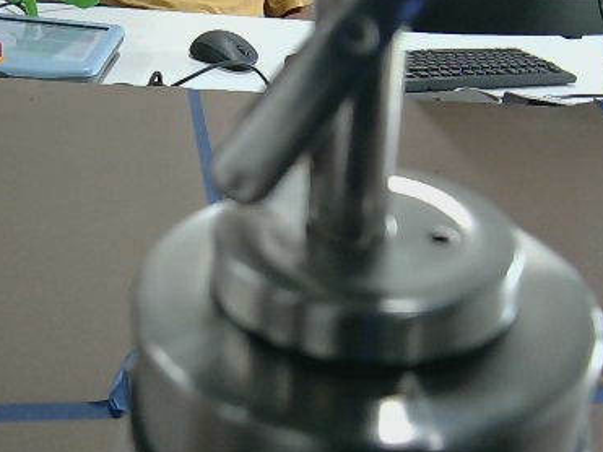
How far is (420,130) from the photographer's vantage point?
0.644 metres

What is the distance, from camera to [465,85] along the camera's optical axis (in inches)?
43.04

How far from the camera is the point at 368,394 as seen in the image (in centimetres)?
13.6

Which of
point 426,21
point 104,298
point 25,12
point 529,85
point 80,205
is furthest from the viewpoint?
point 529,85

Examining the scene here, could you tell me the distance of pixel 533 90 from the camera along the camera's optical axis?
3.728ft

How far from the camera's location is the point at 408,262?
14.8 centimetres

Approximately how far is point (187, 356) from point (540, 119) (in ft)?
2.069

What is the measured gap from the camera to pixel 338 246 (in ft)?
0.493

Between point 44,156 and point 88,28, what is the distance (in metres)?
0.591

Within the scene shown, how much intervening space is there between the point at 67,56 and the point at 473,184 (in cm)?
58.3

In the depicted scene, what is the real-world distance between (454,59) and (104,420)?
969 mm

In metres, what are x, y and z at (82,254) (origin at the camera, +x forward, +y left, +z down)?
(0.407, 0.121, 0.016)

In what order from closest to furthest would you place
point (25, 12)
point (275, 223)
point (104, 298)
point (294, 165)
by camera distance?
point (294, 165), point (275, 223), point (104, 298), point (25, 12)

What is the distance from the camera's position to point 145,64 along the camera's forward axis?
3.286 ft

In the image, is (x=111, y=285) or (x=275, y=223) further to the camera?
(x=111, y=285)

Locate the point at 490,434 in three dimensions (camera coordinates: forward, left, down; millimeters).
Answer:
(134, -33, 36)

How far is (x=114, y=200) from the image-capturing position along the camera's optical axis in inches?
18.33

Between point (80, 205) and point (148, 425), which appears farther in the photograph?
point (80, 205)

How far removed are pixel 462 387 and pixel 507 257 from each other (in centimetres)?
2.9

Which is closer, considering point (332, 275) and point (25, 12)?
point (332, 275)

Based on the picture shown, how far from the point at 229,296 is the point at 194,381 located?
0.058ft

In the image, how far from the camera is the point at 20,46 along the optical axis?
92.8 centimetres

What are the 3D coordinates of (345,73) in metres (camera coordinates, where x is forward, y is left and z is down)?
(0.131, -0.008, -0.027)
